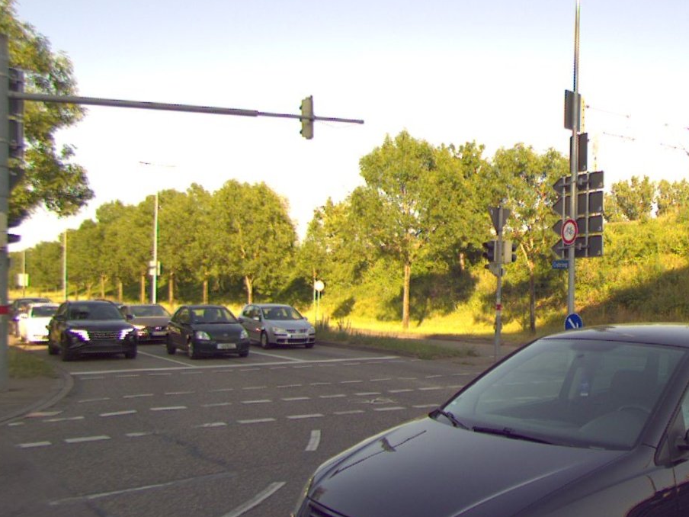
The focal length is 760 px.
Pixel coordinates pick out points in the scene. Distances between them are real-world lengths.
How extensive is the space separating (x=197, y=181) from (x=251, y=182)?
40.2 ft

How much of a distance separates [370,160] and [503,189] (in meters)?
11.0

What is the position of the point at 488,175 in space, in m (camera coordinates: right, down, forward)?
(6.34, -3.51, 32.93)

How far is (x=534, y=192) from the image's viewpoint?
3094 cm

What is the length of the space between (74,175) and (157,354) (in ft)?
17.7

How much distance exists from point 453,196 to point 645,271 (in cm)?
1079

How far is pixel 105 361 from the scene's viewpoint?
21187 millimetres

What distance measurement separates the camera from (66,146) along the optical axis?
24968 millimetres

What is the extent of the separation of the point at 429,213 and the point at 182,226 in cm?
3508

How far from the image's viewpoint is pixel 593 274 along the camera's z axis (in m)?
39.8

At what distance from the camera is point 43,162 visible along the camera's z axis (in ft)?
76.3

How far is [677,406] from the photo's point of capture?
403cm

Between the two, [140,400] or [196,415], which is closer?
[196,415]

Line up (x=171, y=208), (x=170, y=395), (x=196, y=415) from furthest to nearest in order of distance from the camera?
1. (x=171, y=208)
2. (x=170, y=395)
3. (x=196, y=415)

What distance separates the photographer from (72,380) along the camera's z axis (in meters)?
16.4

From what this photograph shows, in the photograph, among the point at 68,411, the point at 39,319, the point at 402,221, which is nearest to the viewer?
the point at 68,411

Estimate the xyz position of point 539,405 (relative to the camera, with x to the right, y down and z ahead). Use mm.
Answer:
(1183, 853, 4420)

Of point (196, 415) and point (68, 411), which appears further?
point (68, 411)

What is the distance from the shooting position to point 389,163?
3910 cm

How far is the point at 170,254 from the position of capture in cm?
7224

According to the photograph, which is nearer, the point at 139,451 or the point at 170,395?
the point at 139,451

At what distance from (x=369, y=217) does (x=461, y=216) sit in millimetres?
4846

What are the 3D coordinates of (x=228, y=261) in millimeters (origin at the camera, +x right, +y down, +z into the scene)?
(-10290, 417, 72644)
